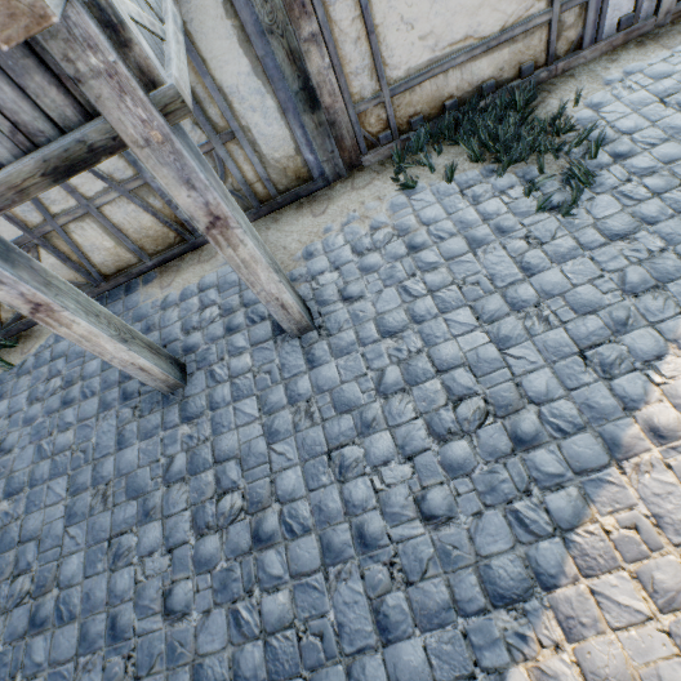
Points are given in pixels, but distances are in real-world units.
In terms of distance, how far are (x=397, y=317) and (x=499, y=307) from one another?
0.84 metres

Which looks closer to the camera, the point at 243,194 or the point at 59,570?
the point at 59,570

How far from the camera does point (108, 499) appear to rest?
3.67m

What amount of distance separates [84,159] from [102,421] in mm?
2852

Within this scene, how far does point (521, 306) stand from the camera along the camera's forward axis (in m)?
3.30

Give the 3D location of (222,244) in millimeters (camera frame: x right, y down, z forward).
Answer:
(-806, -659, 2793)

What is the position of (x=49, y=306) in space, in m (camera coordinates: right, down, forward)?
(-2.00, -0.24, 2.83)

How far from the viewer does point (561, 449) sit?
8.97 feet

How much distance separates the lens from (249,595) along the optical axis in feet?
9.58

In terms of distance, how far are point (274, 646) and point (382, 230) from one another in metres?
3.54

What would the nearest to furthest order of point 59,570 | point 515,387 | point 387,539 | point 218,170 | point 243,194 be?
point 387,539 < point 515,387 < point 59,570 < point 218,170 < point 243,194

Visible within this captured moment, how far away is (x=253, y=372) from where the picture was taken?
12.6 ft

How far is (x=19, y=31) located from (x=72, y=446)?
12.3 feet

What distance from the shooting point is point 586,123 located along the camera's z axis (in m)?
4.01

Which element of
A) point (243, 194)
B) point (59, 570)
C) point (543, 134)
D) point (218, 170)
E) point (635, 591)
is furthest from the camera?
point (243, 194)

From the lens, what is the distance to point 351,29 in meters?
3.63

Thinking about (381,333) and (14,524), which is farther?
(14,524)

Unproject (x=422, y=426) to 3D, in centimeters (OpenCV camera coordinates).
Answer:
(61, 63, 310)

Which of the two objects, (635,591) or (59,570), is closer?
(635,591)

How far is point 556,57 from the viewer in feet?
14.2

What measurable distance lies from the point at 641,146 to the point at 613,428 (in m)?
2.69

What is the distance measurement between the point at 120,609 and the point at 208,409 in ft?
5.23

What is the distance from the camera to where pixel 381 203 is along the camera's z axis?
438cm
